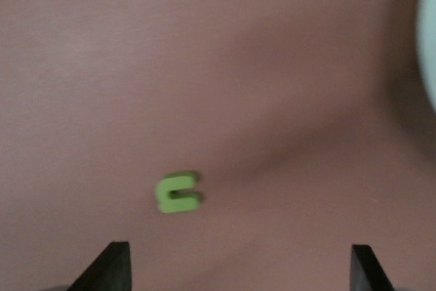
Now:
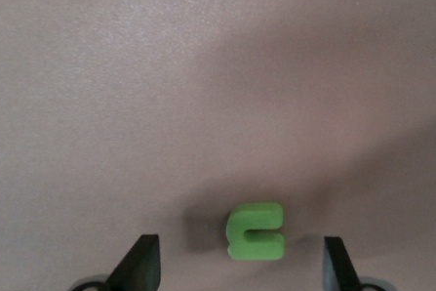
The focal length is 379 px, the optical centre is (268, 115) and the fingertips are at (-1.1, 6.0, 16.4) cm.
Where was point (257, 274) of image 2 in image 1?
[180, 221]
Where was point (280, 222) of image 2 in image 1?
[193, 183]
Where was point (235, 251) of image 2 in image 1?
[163, 207]
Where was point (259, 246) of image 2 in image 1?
[180, 202]
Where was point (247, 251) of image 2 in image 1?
[171, 206]
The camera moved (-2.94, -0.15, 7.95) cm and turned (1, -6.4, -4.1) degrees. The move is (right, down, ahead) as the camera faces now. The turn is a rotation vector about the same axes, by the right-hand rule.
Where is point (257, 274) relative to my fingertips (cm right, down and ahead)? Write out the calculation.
In image 1: (180, 221)
Lens distortion: small
With the camera's turn undone = (180, 221) rotated by (-1, 6.4, 4.1) degrees = (216, 221)
Disparity in y = 221 - 274 = -53 px
Pixels from centre = 221 - 115 = 106 px
Depth = (focal length * move down - pixels from centre * move ahead) / disparity = (379 * (-0.15) - 106 * 7.95) / (-53) = (-56.85 - 842.7) / (-53) = -899.55 / (-53) = 17.0 cm
Right of the camera = (x - centre x) * depth / focal length = (257 - 268) * 17.0 / 379 = -0.5 cm
Down from the camera = (y - centre y) * depth / focal length = (274 - 115) * 17.0 / 379 = 7.1 cm
From the fingertips = (right, down, depth) - fingertips = (-0.5, 7.1, 17.0) - (-1.1, 6.0, 16.4) = (0.6, 1.1, 0.6) cm
Between the fingers? maybe
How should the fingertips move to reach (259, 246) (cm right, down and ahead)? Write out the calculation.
In image 1: (180, 202)
Lens distortion: small
With the camera's turn undone = (180, 202) rotated by (-1, 6.4, 4.1) degrees = (217, 202)
Disparity in y = 202 - 246 = -44 px
Pixels from centre = 202 - 115 = 87 px
Depth = (focal length * move down - pixels from centre * move ahead) / disparity = (379 * (-0.15) - 87 * 7.95) / (-44) = (-56.85 - 691.65) / (-44) = -748.5 / (-44) = 17.0 cm
Right of the camera = (x - centre x) * depth / focal length = (259 - 268) * 17.0 / 379 = -0.4 cm
Down from the camera = (y - centre y) * depth / focal length = (246 - 115) * 17.0 / 379 = 5.9 cm
From the fingertips = (right, down, depth) - fingertips = (-0.4, 5.9, 17.0) - (-1.1, 6.0, 16.4) = (0.7, -0.1, 0.6) cm
Between the fingers? maybe
